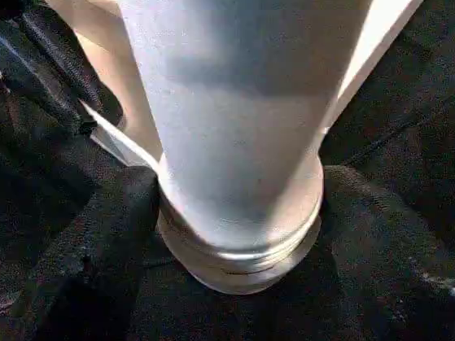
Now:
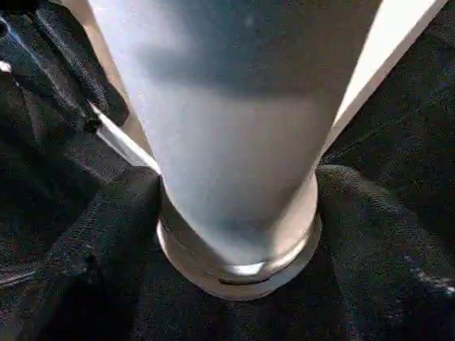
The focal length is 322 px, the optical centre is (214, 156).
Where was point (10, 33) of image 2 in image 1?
out of view
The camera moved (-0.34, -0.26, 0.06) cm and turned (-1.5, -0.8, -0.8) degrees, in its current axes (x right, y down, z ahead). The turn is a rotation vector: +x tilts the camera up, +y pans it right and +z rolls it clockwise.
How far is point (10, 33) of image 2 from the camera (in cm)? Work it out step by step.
Same point in image 1: out of view, so can't triangulate
Depth ≈ 15.9 cm
